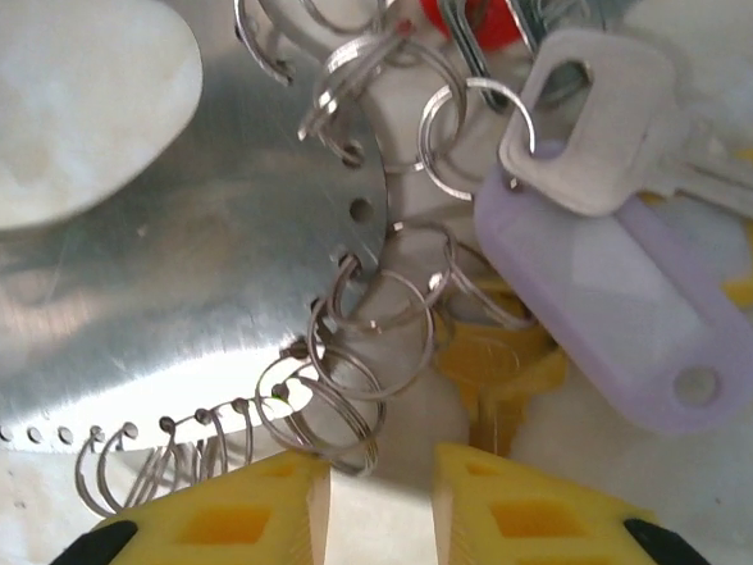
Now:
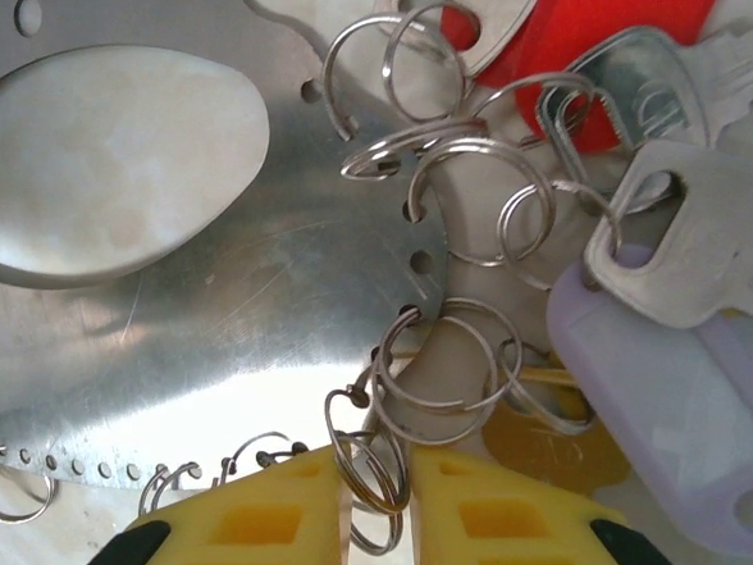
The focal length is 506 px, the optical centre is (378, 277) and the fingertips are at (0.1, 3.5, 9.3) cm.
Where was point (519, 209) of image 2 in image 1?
[437, 114]
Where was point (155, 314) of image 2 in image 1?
[84, 266]
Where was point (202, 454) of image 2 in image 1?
[139, 412]
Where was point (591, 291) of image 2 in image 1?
[513, 192]
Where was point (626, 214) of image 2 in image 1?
[538, 108]
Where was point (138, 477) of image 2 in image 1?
[72, 440]
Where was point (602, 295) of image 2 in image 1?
[524, 193]
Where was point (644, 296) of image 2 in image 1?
[563, 188]
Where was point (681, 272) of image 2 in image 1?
[595, 160]
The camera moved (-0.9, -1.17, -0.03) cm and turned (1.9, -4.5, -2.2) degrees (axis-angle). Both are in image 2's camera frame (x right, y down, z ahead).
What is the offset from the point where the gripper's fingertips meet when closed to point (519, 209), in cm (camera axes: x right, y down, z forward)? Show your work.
In image 1: (437, 114)
Lens distortion: small
Corrected for the turn = (437, 114) rotated by (-1.9, 4.5, 2.2) degrees = (483, 134)
Parallax in y = 134 - 209 = -75 px
Pixels from centre = 134 - 277 = -143 px
Depth = (focal length * move down - pixels from centre * move ahead) / parallax = (506 * (-1.17) - (-143) * (-0.03)) / (-75) = (-592.02 - 4.29) / (-75) = -596.31 / (-75) = 8.0 cm
Right of the camera = (x - centre x) * depth / focal length = (519 - 378) * 8.0 / 506 = 2.2 cm
Down from the camera = (y - centre y) * depth / focal length = (209 - 277) * 8.0 / 506 = -1.1 cm
Offset = (right, down, depth) - fingertips = (2.2, -1.1, 8.0) - (0.1, 3.5, 9.3) = (2.1, -4.6, -1.3) cm
Between the fingers? no
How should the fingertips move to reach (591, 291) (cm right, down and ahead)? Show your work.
In image 1: (513, 192)
Lens distortion: small
Corrected for the turn = (513, 192) rotated by (-1.9, 4.5, 2.2) degrees = (559, 213)
Parallax in y = 213 - 291 = -78 px
Pixels from centre = 213 - 277 = -64 px
Depth = (focal length * move down - pixels from centre * move ahead) / parallax = (506 * (-1.17) - (-64) * (-0.03)) / (-78) = (-592.02 - 1.92) / (-78) = -593.94 / (-78) = 7.6 cm
Right of the camera = (x - centre x) * depth / focal length = (591 - 378) * 7.6 / 506 = 3.2 cm
Down from the camera = (y - centre y) * depth / focal length = (291 - 277) * 7.6 / 506 = 0.2 cm
Offset = (right, down, depth) - fingertips = (3.2, 0.2, 7.6) - (0.1, 3.5, 9.3) = (3.1, -3.3, -1.7) cm
Between the fingers? no
